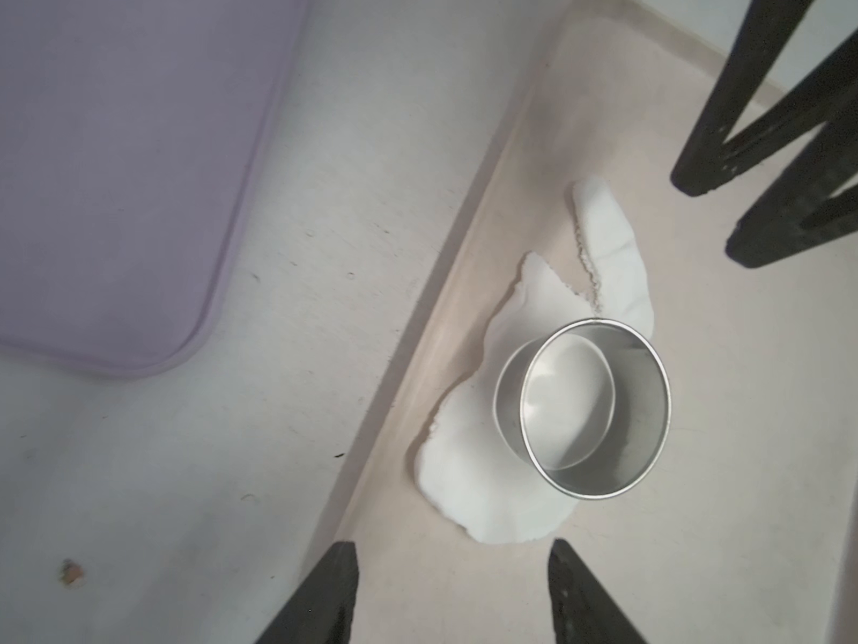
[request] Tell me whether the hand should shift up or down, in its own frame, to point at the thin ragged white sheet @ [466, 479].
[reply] Move the gripper down.
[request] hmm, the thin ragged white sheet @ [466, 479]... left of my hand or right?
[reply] Right, that's it.
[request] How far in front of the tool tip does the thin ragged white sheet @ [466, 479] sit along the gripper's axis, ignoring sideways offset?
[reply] Still 0.067m.
